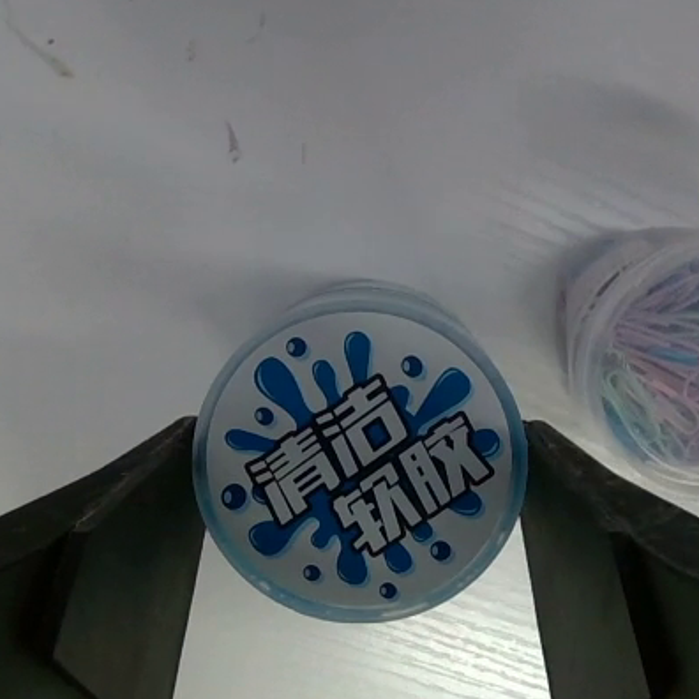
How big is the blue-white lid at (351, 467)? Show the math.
True size: about 6.3 cm
Opposite edges: (229, 560), (490, 364)
Size in pixels = sqrt((490 - 229)^2 + (560 - 364)^2) = 326 px
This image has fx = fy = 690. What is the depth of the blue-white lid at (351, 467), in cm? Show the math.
Distance from the camera = focal length * true size / size in pixels = 690 * 6.3 / 326 = 13.3 cm
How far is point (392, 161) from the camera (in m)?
0.187
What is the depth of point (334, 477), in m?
0.131
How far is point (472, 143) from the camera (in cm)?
18.7
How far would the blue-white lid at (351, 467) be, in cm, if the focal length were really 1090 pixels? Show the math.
Distance from the camera = focal length * true size / size in pixels = 1090 * 6.3 / 326 = 21.1 cm
